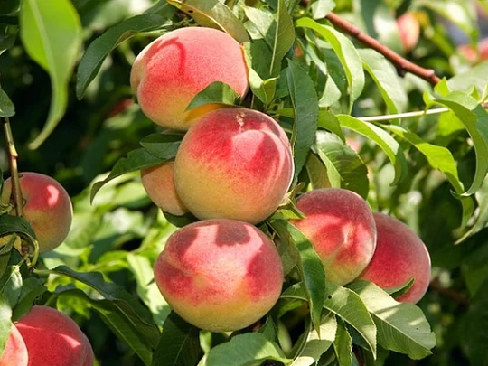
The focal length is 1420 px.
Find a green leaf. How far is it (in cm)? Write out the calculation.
Pixel: (302, 113)
Opposite edges: (297, 175), (298, 65)
Size in pixels = √((298 − 297)² + (175 − 65)²) = 110 px
True size ≈ 6.6 cm
Depth = focal length × true size ÷ size in pixels = 1420 × 6.6 ÷ 110 = 85.2 cm
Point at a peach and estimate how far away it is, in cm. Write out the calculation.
Pixel: (220, 274)
Opposite edges: (154, 267), (282, 281)
Size in pixels = √((282 − 154)² + (281 − 267)²) = 129 px
True size ≈ 7.1 cm
Depth = focal length × true size ÷ size in pixels = 1420 × 7.1 ÷ 129 = 78.2 cm
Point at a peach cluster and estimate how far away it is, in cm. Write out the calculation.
Pixel: (214, 182)
Opposite edges: (190, 27), (233, 328)
Size in pixels = √((233 − 190)² + (328 − 27)²) = 304 px
True size ≈ 17.2 cm
Depth = focal length × true size ÷ size in pixels = 1420 × 17.2 ÷ 304 = 80.3 cm
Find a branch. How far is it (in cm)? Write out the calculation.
Pixel: (384, 51)
Opposite edges: (327, 15), (438, 82)
Size in pixels = √((438 − 327)² + (82 − 15)²) = 130 px
True size ≈ 9.7 cm
Depth = focal length × true size ÷ size in pixels = 1420 × 9.7 ÷ 130 = 106.0 cm
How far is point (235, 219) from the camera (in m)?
0.814
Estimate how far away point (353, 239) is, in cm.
83.2
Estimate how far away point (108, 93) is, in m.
1.408
